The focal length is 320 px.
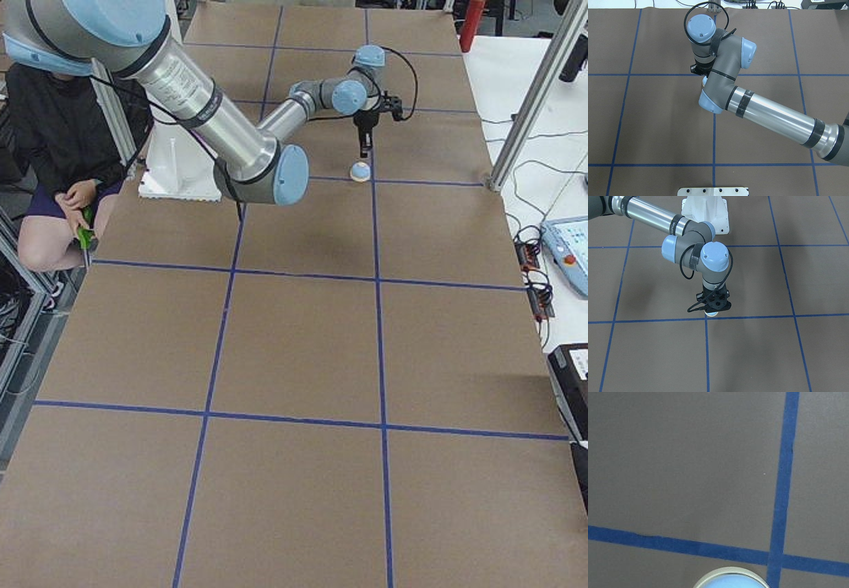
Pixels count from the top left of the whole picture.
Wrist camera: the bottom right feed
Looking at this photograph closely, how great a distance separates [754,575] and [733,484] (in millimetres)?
65

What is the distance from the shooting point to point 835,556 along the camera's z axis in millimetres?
229

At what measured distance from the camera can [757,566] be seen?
227mm

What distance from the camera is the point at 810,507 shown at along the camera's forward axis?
23.0 cm

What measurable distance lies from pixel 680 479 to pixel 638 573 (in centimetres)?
7.4

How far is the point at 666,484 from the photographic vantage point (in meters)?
0.23

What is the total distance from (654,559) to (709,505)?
5.5 cm

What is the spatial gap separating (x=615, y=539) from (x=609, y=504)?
2.5 cm

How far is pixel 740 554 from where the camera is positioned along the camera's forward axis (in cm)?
22.7

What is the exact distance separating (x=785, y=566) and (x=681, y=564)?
0.07 metres

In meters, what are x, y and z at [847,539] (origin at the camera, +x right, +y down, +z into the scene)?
(0.092, 0.035, 0.229)

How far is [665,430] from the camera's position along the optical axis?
0.751ft

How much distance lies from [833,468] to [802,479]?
0.02 meters

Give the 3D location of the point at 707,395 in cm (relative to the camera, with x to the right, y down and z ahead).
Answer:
(-0.8, -6.9, 23.1)

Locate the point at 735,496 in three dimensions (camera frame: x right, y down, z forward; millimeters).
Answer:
(12, 5, 228)

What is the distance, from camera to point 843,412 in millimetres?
233

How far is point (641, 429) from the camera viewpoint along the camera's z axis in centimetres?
22.9

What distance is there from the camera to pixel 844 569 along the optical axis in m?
0.23
